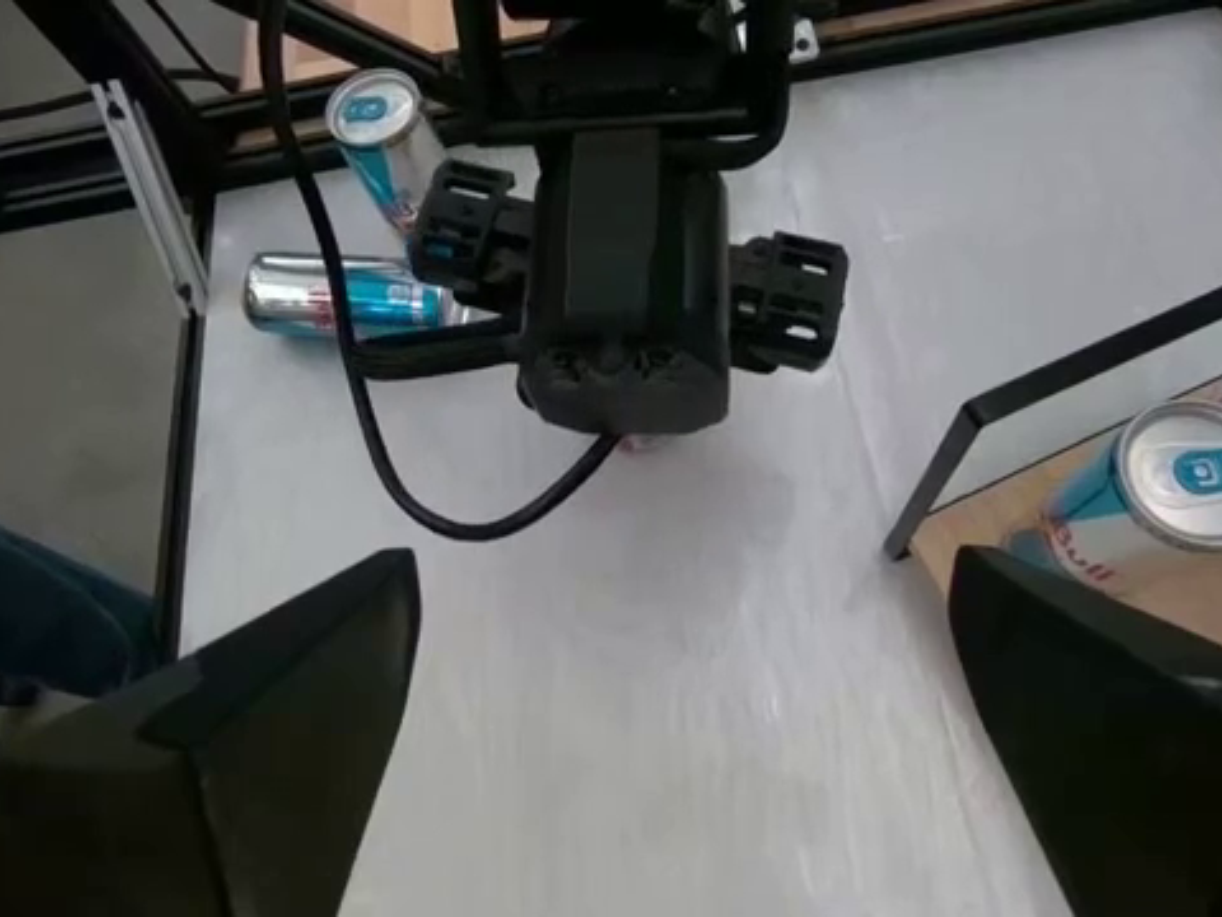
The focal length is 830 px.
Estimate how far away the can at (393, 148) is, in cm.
43.9
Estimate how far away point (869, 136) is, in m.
0.55
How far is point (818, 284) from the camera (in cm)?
32.7
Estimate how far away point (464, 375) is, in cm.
52.5
